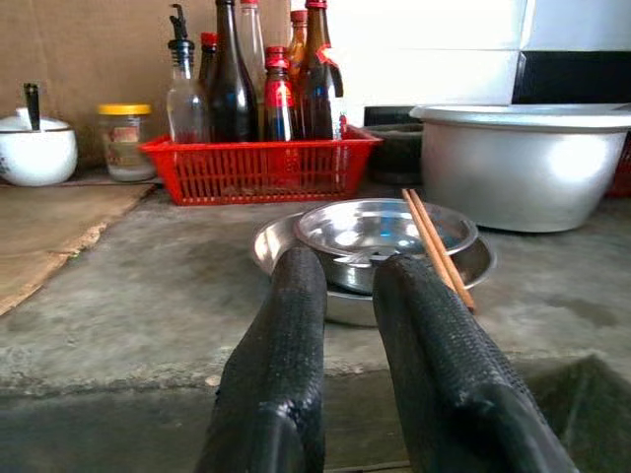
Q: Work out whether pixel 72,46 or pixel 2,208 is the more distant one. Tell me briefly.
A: Comparing pixel 2,208 and pixel 72,46, the more distant object is pixel 72,46.
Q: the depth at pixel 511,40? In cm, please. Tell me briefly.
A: The camera is separated from pixel 511,40 by 74.1 centimeters.
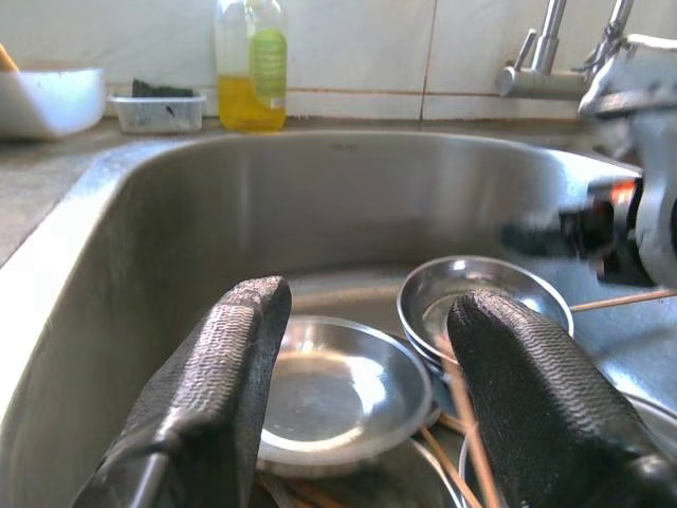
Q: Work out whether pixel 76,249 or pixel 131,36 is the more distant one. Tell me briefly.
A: Comparing pixel 131,36 and pixel 76,249, the more distant object is pixel 131,36.
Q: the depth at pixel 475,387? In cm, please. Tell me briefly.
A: The camera is separated from pixel 475,387 by 9.0 centimeters.
